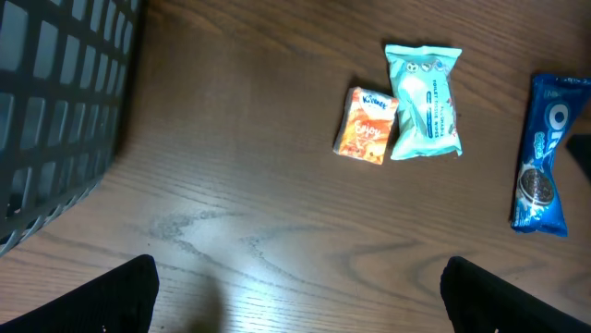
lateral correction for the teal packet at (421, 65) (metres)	right 0.13
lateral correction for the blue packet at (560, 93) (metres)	right 0.32
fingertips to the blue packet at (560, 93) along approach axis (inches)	12
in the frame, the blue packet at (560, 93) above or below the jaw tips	above
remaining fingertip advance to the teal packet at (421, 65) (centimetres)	25
